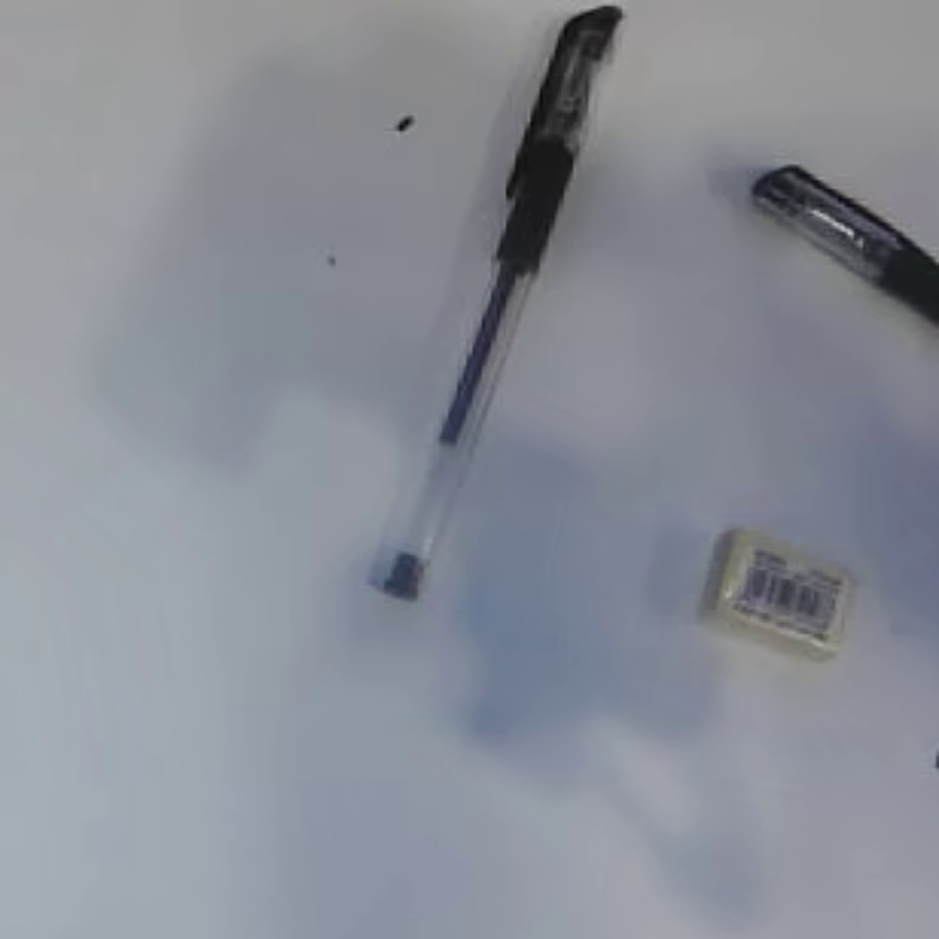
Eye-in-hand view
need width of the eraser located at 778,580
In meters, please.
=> 0.023 m
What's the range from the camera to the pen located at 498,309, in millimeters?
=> 349 mm
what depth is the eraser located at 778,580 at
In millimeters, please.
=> 351 mm
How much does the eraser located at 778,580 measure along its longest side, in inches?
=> 1.4 in
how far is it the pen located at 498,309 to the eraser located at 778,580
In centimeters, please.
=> 9.1 cm
